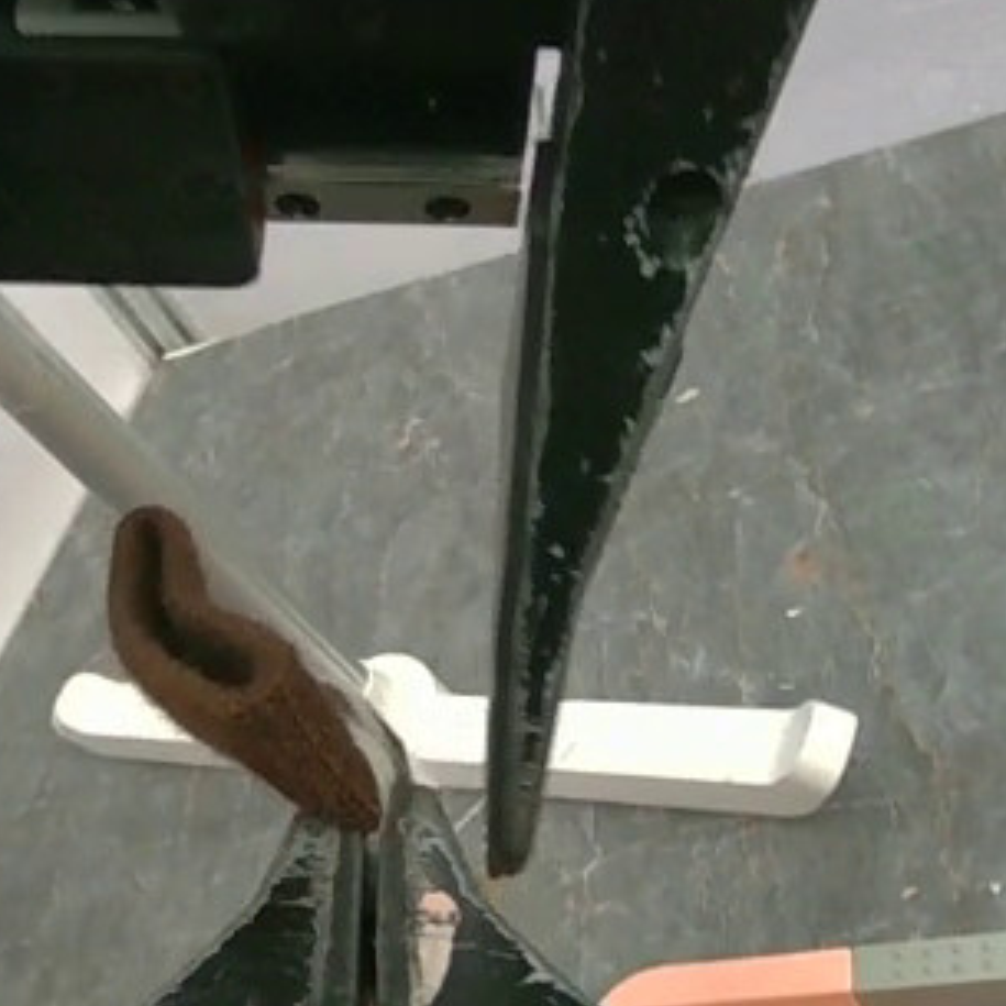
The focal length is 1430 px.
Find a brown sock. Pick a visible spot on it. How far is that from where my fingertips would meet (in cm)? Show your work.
Where the fingertips would meet: at (376, 819), depth ~ 14.9 cm
Brown sock: at (212, 661), depth ~ 14.0 cm
Ahead = object depth - fingertip depth = 14.0 - 14.9 = -0.9 cm
Right of the fingertips ~ -1.6 cm
Down from the fingertips ~ -1.7 cm
Total distance = sqrt(ahead**2 + right**2 + down**2) = sqrt((-0.9)**2 + (-1.6)**2 + (-1.7)**2) = 2.5 cm
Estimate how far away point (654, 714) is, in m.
0.49
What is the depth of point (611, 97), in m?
0.12
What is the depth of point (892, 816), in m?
0.44
